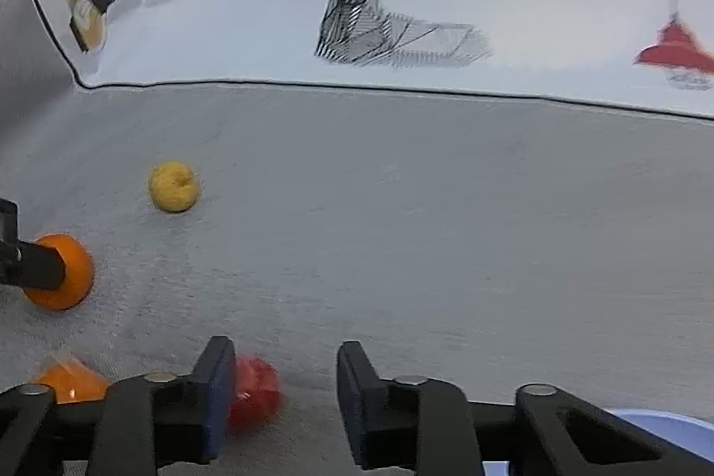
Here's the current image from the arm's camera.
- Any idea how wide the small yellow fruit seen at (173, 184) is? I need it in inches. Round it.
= 1
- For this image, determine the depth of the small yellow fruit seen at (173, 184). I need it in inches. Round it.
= 12
